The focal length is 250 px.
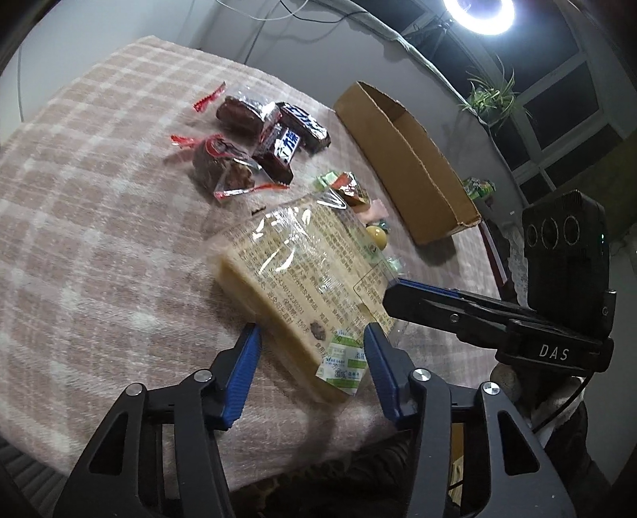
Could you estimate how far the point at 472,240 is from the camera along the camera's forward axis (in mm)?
454

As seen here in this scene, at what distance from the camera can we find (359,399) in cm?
15.1

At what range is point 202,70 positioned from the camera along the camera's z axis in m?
0.20

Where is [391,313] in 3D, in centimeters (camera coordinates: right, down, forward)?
(4.2, 2.6, 12.6)

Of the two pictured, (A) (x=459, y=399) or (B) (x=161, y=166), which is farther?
(B) (x=161, y=166)

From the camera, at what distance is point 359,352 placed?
127 millimetres

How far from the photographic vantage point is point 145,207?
12.1cm

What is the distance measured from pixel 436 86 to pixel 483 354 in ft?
2.45

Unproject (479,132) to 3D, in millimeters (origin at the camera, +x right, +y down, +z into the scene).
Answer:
(608, -488, 652)

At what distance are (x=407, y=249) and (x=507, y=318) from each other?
7.20 inches

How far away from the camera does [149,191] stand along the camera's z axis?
125 millimetres

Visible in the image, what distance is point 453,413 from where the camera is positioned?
61mm

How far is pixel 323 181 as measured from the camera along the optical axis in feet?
0.73

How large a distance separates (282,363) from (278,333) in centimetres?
2.5

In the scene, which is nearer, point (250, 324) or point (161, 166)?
point (250, 324)

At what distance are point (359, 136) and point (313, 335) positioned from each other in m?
0.28

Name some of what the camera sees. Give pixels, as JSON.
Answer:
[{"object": "clear-wrapped yellow cake slice", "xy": [303, 275]}]

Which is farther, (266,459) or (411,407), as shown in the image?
(266,459)
